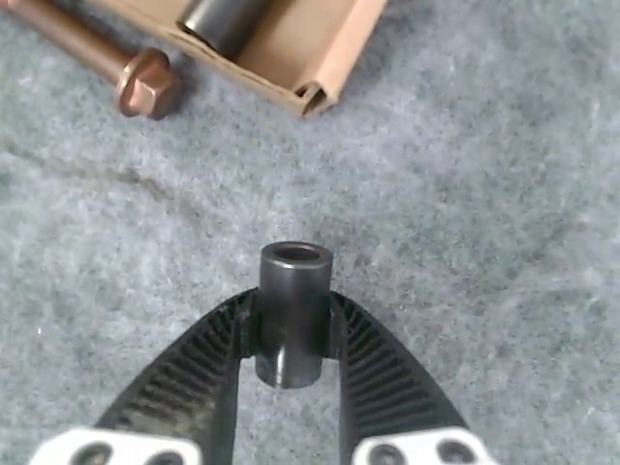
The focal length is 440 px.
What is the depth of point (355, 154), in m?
0.138
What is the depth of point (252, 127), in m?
0.135
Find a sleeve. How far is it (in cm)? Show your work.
Pixel: (295, 292)
Edges: (293, 241), (293, 387)
Size in the image = 387 - 241 = 146 px
Physical size ~ 3.9 cm
Depth = focal length * physical size / size in the image = 440 * 3.9 / 146 = 11.8 cm
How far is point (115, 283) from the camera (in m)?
0.134
